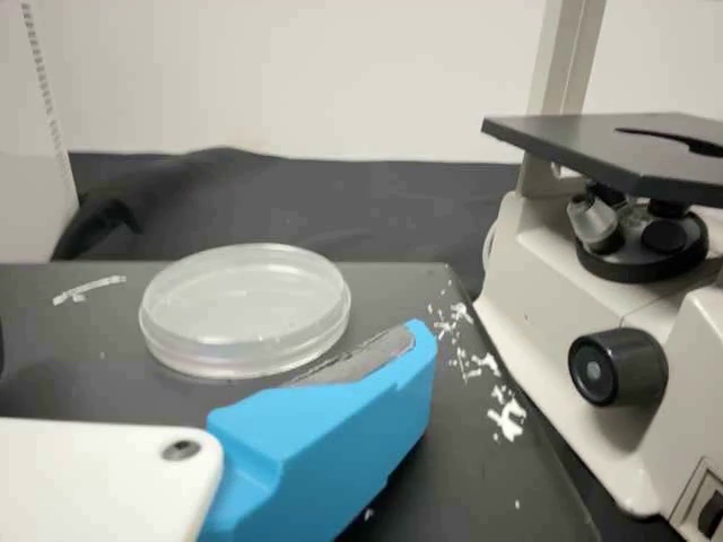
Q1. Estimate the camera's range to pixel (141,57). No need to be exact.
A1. That's 905 mm.

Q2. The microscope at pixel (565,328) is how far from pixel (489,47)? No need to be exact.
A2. I get 682 mm.

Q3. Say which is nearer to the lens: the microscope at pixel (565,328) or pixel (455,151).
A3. The microscope at pixel (565,328) is closer.

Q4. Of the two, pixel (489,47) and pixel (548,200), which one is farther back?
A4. Pixel (489,47) is further.

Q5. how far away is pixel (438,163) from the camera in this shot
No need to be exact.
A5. It's 947 mm away.

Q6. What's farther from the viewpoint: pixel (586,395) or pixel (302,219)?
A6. Pixel (302,219), it's more distant.

